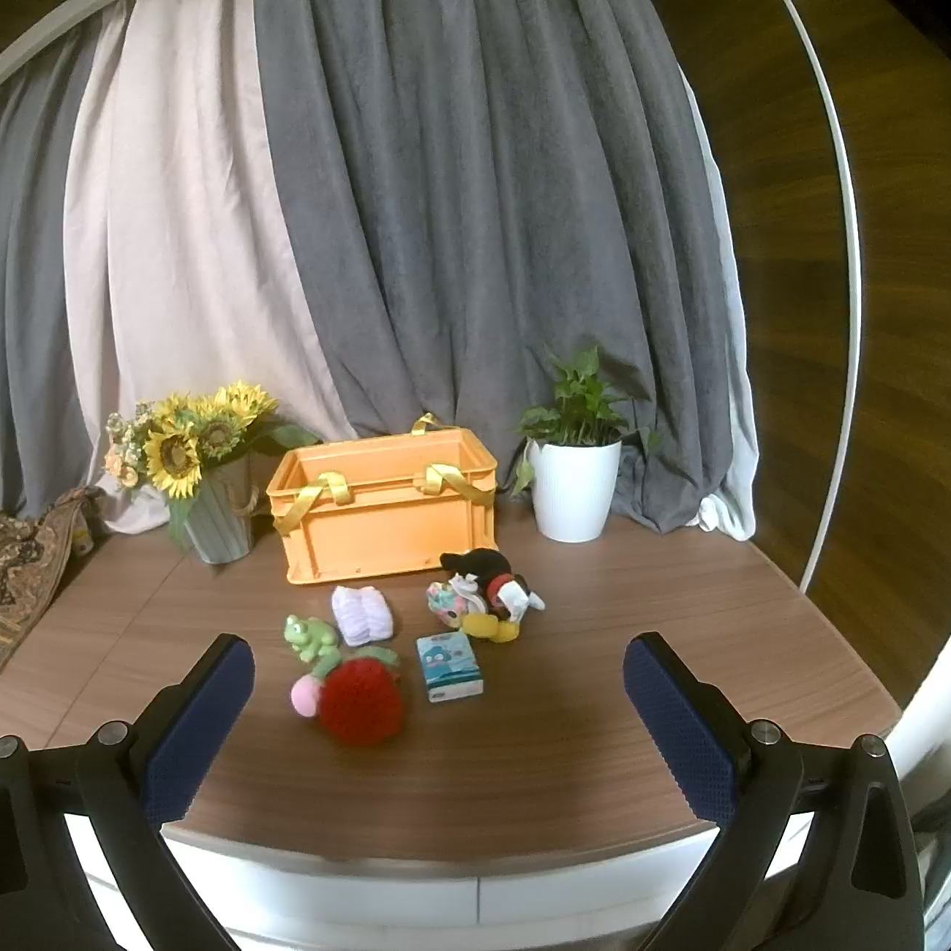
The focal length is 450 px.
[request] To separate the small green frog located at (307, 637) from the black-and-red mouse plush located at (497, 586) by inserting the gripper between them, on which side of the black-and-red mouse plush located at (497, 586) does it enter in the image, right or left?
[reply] Left
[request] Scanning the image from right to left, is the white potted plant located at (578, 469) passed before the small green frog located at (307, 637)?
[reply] Yes
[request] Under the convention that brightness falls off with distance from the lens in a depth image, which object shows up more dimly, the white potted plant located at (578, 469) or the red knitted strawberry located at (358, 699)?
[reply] The white potted plant
